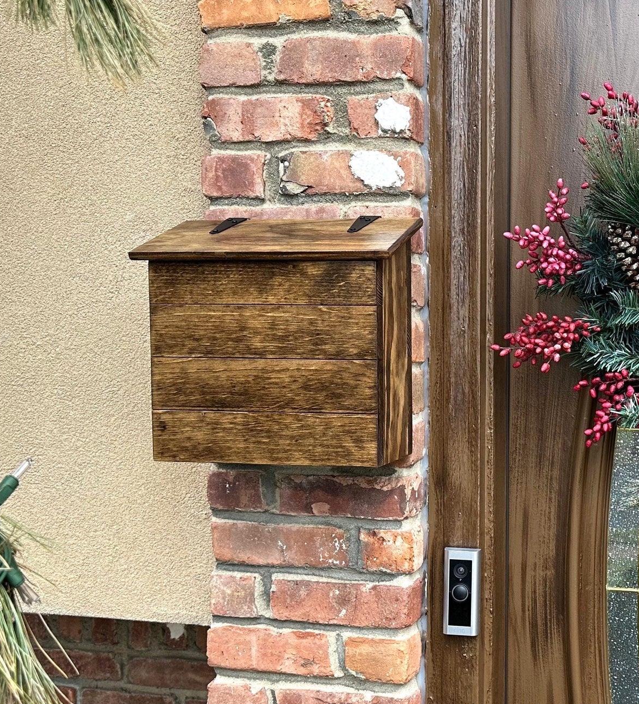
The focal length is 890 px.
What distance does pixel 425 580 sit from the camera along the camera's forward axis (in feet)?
4.42

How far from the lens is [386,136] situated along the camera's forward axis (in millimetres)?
1215

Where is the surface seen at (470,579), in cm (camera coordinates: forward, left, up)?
(134, -23, -35)

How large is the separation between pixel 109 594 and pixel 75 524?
0.13m

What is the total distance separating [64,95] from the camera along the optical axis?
1.44 metres

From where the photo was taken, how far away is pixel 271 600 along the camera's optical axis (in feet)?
4.17

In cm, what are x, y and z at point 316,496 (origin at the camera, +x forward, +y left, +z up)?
(126, 0, -21)

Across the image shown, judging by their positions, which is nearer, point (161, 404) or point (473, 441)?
point (161, 404)

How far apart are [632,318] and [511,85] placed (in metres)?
0.43

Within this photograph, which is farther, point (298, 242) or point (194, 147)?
point (194, 147)

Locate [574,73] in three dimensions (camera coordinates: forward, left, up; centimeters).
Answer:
(138, -39, 43)

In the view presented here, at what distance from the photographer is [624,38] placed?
53.7 inches

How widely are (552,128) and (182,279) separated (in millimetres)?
662

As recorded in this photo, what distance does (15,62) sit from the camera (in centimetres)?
146

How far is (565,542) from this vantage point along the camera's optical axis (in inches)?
55.0

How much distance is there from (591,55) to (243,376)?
30.2 inches

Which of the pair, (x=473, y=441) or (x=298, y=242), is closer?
(x=298, y=242)

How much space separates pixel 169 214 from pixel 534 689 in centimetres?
95

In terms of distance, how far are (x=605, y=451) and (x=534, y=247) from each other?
345mm

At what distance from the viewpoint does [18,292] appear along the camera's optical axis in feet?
4.81

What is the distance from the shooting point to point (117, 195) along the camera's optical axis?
4.63 ft
